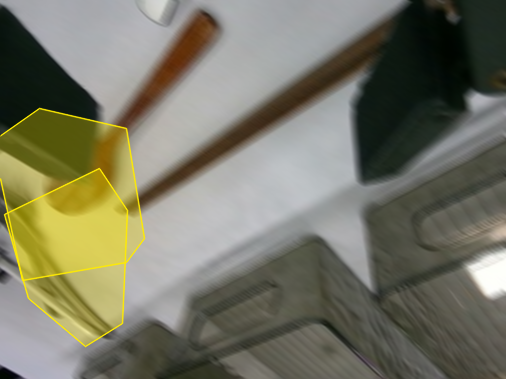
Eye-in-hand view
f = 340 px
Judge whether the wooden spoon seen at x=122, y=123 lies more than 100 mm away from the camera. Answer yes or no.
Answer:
Yes
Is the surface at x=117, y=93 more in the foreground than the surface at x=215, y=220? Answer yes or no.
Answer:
Yes
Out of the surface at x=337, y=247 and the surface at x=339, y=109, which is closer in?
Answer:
surface at x=339, y=109
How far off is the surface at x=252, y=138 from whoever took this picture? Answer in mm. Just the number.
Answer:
222
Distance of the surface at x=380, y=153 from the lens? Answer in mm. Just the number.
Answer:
81
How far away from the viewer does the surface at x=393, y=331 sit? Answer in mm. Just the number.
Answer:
280
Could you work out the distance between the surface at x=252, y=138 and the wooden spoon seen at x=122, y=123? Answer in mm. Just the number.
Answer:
85
